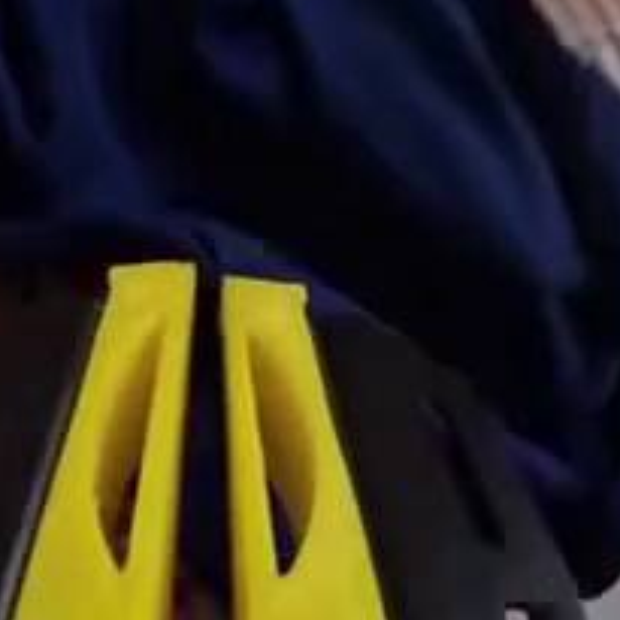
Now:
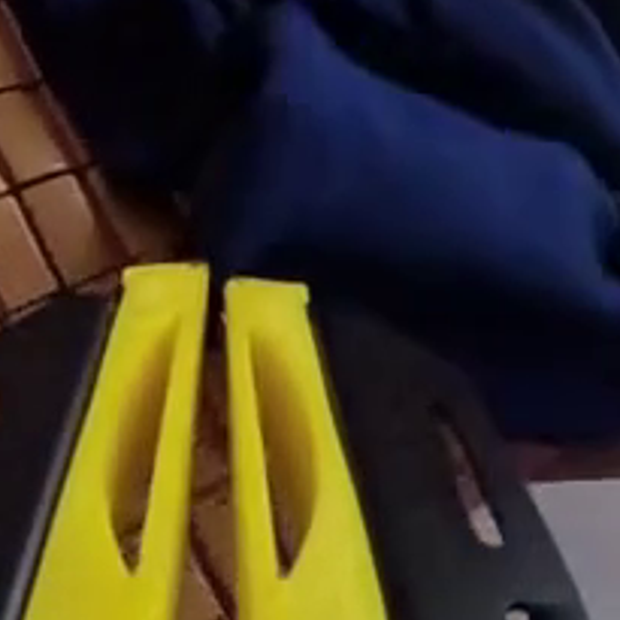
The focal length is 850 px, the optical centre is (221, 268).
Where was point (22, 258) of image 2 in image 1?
out of view
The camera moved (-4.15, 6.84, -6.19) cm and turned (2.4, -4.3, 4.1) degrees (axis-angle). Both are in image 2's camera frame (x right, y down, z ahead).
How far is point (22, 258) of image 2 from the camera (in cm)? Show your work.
Same point in image 1: out of view, so can't triangulate
Depth by eye: about 34.2 cm
